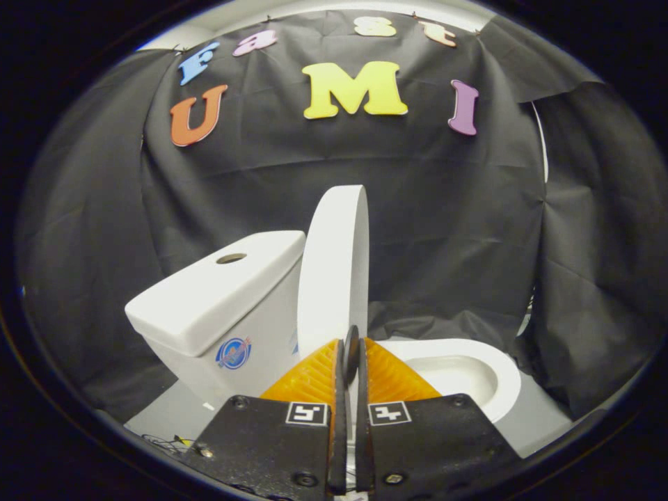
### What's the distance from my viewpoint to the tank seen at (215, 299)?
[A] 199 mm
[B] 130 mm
A

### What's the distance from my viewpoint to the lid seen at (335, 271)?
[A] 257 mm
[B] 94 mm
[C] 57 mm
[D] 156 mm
D

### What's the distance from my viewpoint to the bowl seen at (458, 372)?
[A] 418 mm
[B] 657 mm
A

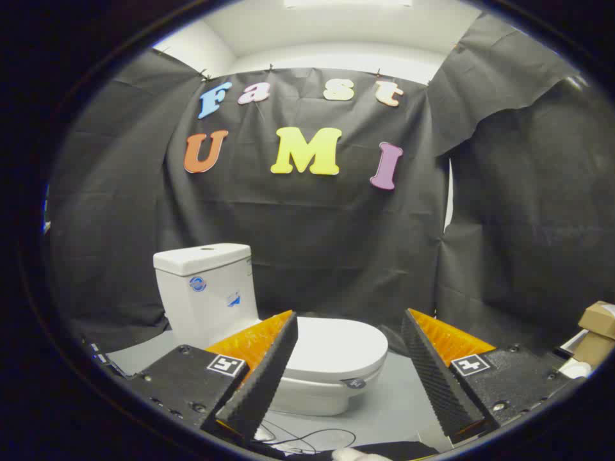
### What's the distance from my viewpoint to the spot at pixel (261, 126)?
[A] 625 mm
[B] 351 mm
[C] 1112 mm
C

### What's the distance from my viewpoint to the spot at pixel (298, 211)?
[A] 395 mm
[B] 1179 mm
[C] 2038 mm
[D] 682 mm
B

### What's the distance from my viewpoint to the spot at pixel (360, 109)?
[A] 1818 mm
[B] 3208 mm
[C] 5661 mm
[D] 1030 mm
D

